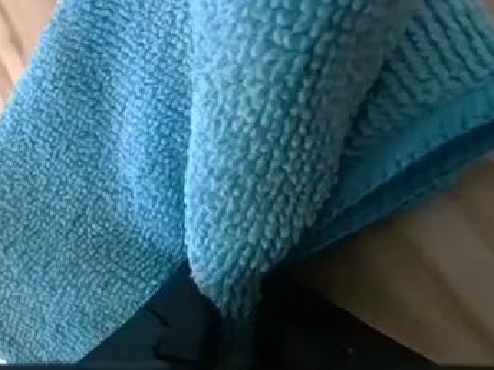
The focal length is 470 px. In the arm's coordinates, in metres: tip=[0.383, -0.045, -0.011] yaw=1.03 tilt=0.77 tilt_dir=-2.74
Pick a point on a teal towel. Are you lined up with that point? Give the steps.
Teal towel: pixel (203, 145)
Going straight down, the gripper lands at: (245, 271)
Gap right in the image ~ 0.013 m, ignoring height (the point only appears left of the landing spot because of the viewpoint)
Gap up in the image ~ 0.025 m
Image right, in the arm's axes = (cos(yaw), sin(yaw)) = (cos(1.03), sin(1.03)) = (0.515, 0.857)
Image up, in the arm's axes = (-sin(yaw), cos(yaw)) = (-0.857, 0.515)
Move = gap right * image right + gap up * image up = 0.013 * (0.515, 0.857) + 0.025 * (-0.857, 0.515) = (-0.015, 0.024) m
Goal = tip + move = (0.383, -0.045) + (-0.015, 0.024) = (0.368, -0.021) m
Length of the move = sqrt((-0.015)**2 + 0.024**2) = 0.028 m
Lined up (within 0.02 m)? 0.028 >= 0.02, so no
